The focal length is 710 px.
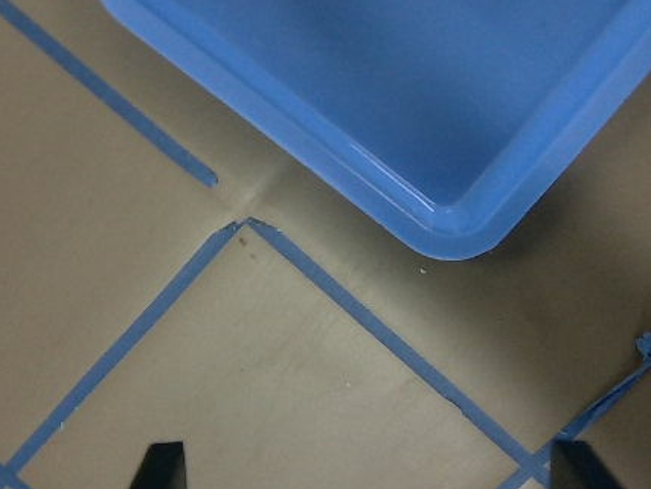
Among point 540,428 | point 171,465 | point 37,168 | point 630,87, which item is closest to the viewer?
point 171,465

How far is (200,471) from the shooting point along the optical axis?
1.516 feet

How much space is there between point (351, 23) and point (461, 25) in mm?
61

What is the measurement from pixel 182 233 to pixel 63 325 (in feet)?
0.318

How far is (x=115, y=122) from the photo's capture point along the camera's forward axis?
407mm

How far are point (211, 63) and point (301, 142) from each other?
63 millimetres

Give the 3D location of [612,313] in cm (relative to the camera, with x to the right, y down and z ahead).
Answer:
(17.0, 4.1, 42.5)

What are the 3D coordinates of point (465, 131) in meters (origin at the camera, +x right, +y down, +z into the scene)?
(0.080, -0.064, 0.400)

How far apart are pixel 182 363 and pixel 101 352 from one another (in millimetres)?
51

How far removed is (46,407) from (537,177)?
0.332 meters

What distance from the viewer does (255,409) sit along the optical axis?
0.450 meters

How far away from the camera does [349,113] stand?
0.399 metres

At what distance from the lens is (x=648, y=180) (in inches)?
15.91

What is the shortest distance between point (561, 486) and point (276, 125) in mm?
264

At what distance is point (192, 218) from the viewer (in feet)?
1.379

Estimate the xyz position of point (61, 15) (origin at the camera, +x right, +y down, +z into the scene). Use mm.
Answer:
(-150, -130, 393)

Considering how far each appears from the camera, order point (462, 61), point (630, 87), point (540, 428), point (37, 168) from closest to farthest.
point (630, 87) → point (462, 61) → point (37, 168) → point (540, 428)

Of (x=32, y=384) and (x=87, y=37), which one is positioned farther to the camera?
(x=32, y=384)

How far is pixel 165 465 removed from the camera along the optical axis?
13.9 centimetres

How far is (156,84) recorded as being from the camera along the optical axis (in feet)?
1.315

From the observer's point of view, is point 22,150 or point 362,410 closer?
point 22,150

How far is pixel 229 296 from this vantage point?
1.416 feet

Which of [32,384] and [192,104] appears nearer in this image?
[192,104]
